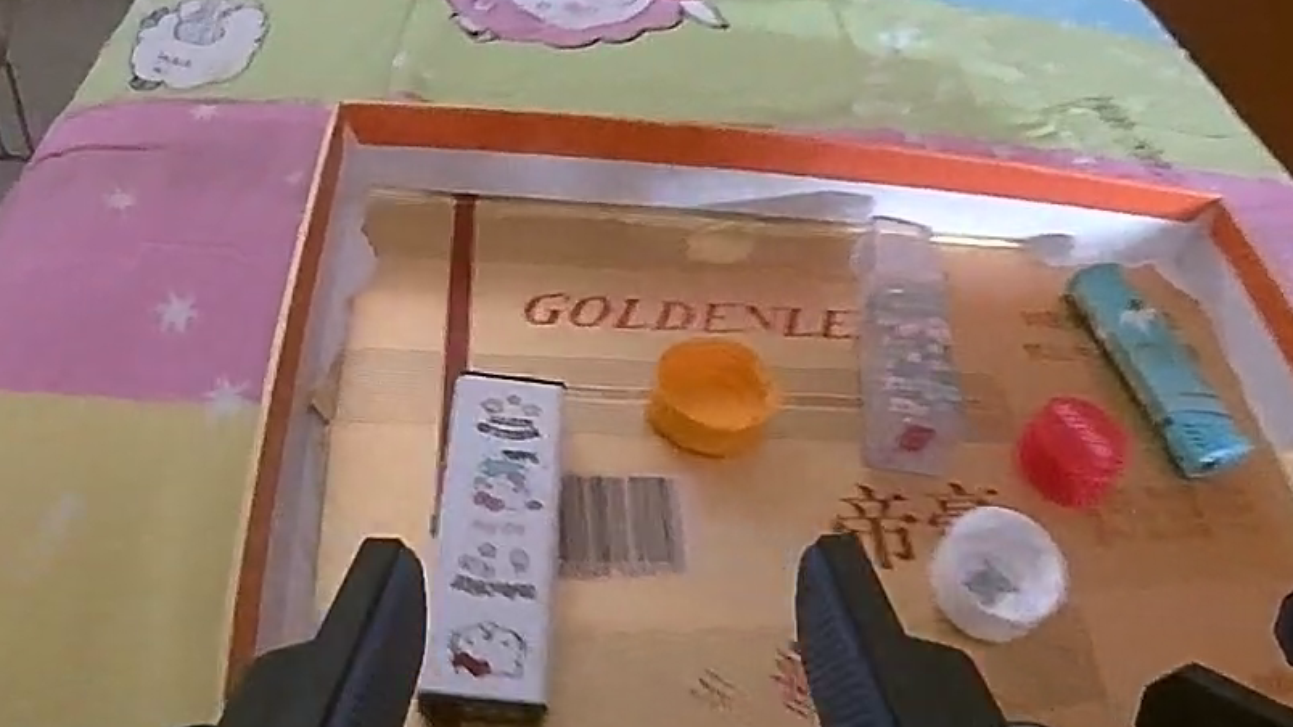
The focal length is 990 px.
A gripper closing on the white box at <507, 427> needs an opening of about 1.0 inches.
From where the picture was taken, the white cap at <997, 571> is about 8.1 inches away.
